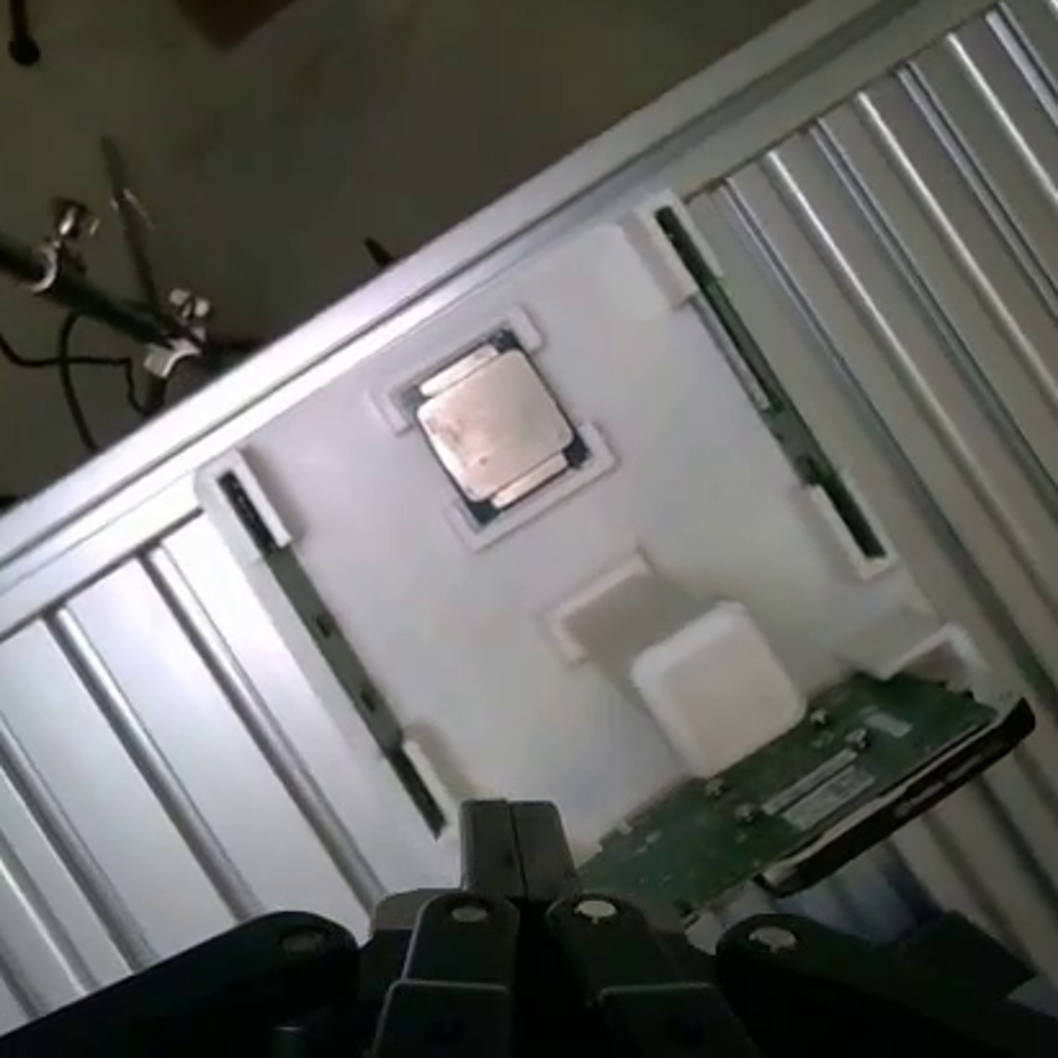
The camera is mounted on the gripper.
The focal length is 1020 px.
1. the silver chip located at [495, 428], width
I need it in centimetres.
4.4cm
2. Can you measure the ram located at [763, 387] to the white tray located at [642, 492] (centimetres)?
5.4cm
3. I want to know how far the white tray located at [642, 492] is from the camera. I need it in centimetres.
35.0cm
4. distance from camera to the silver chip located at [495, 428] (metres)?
0.338m
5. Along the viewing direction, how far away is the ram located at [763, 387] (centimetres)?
33.6cm
